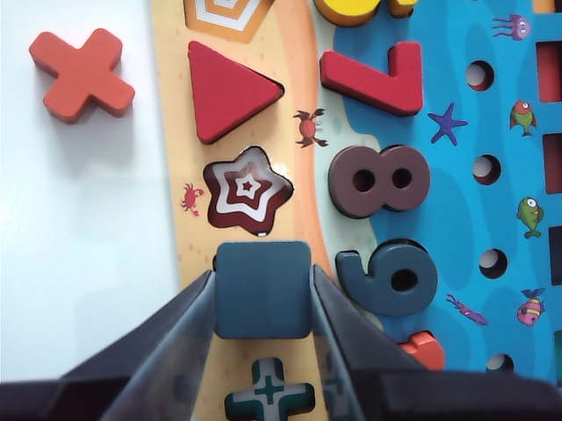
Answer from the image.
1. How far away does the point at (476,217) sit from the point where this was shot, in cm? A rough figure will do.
around 16 cm
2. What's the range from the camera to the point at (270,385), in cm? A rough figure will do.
around 15 cm
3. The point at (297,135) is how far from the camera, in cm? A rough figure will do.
around 15 cm
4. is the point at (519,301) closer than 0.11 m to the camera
no
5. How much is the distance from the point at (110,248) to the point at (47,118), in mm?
around 50 mm
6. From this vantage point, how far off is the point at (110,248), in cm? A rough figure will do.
around 14 cm
